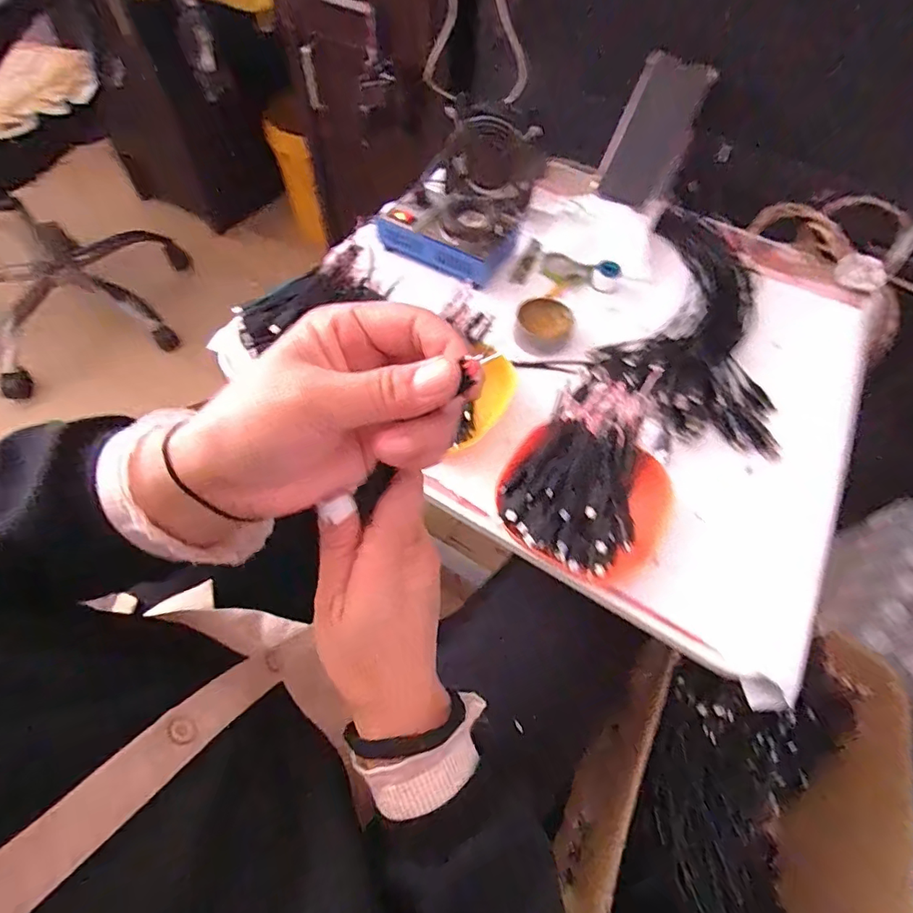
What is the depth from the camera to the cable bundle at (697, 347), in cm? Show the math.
Opposite edges: (683, 210), (683, 440)
Physical size across the line of sight ≈ 26.5 cm
Size in the image = 440 − 210 = 230 px
Focal length ≈ 490 px
Distance from the camera = focal length × physical size ÷ size in the image = 490 × 26.5 ÷ 230 = 56.5 cm
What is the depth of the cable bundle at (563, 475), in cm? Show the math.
Opposite edges: (593, 375), (593, 576)
Physical size across the line of sight ≈ 17.6 cm
Size in the image = 576 − 375 = 201 px
Distance from the camera = focal length × physical size ÷ size in the image = 490 × 17.6 ÷ 201 = 42.9 cm
